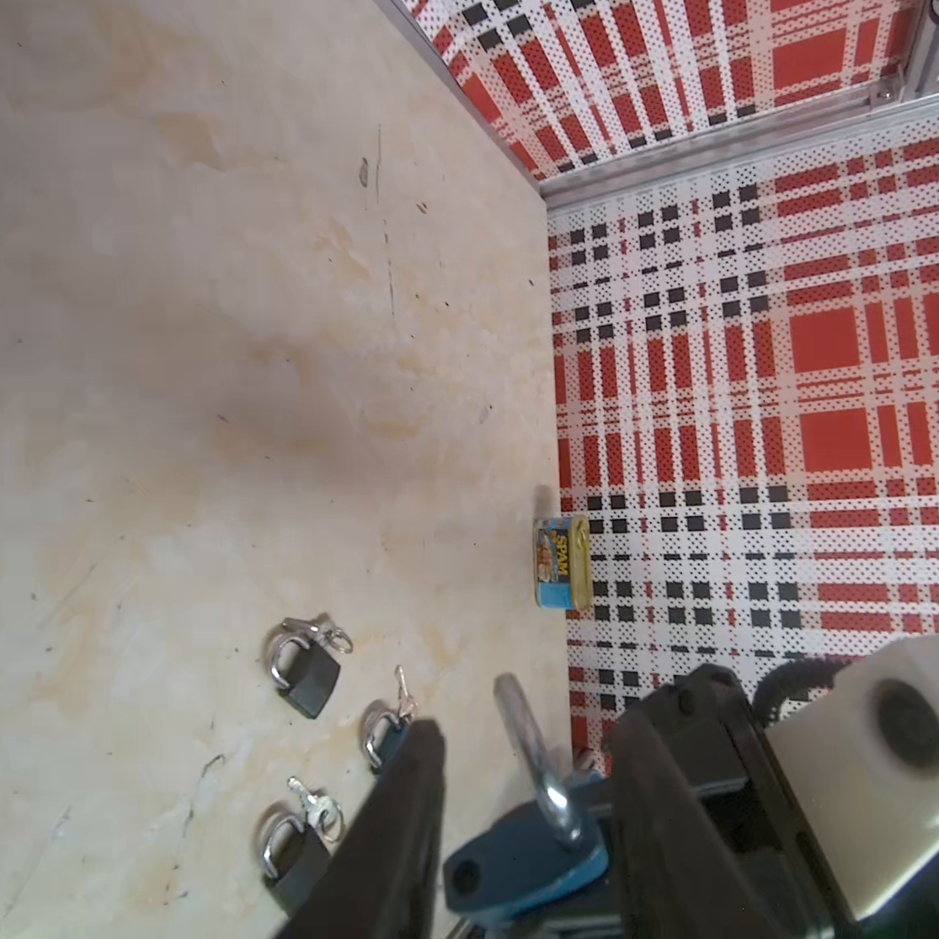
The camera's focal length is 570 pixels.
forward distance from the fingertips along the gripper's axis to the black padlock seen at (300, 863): 0.120 m
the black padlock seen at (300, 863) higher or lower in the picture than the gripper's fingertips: lower
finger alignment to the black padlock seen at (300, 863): 0.123 m left; 0.253 m down
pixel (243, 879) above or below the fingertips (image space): below
